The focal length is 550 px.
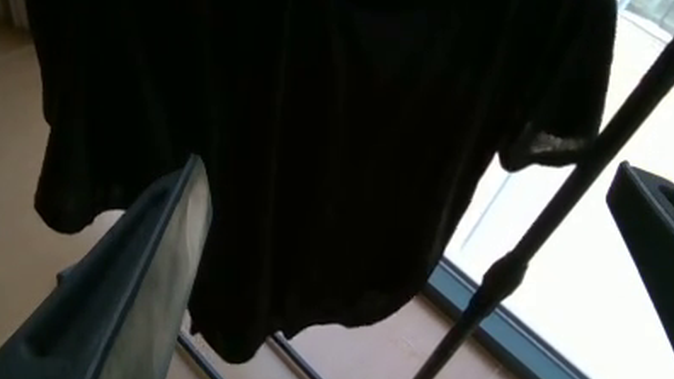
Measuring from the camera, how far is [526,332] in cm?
142.9

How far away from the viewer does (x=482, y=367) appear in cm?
138.6

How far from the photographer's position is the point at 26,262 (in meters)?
1.326

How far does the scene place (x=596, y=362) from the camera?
1.379m

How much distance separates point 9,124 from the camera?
1.572 metres

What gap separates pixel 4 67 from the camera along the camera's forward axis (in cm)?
170.9

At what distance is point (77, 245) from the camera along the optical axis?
1.378 meters

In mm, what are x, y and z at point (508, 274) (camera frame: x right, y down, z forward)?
(90, 44, 281)

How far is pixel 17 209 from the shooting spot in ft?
4.628

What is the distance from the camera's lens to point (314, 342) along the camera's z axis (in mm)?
1343

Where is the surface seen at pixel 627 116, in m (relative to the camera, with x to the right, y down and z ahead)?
(0.113, -0.029, 0.206)
